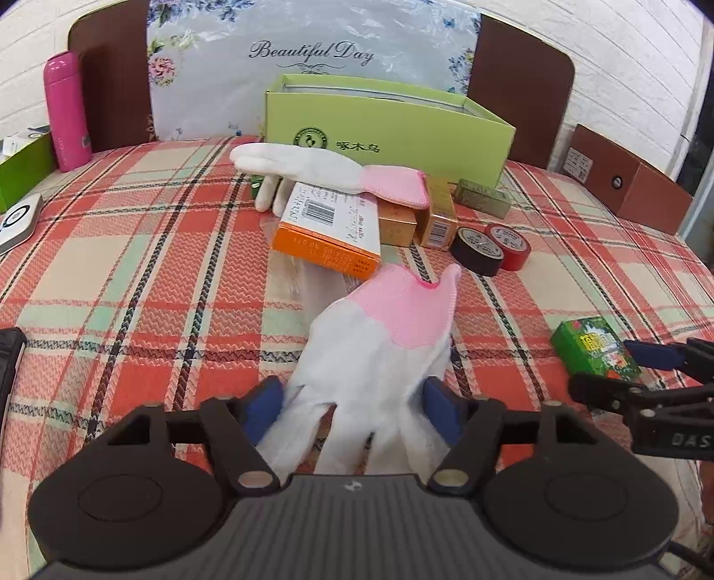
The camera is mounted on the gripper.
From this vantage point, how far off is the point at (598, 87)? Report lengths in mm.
418 millimetres
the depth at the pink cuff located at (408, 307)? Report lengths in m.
0.184 metres
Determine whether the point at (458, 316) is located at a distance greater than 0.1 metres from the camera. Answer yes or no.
yes
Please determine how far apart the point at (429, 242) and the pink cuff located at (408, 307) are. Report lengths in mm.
100 millimetres
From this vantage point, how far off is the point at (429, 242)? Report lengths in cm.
26.3 centimetres
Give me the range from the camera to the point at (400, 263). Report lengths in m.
0.246 metres
